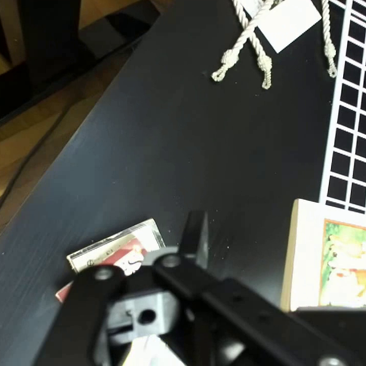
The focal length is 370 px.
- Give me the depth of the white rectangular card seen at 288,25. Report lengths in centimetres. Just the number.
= 60.5
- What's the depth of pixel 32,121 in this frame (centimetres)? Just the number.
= 91.6
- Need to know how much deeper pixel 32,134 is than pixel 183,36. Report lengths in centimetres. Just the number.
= 36.6
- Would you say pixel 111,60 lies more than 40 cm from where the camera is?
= yes
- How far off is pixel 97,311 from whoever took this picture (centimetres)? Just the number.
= 9.6
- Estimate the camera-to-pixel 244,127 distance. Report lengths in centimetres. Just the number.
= 55.8
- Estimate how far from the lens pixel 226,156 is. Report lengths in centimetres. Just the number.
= 54.3
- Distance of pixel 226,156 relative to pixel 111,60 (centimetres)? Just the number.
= 55.9
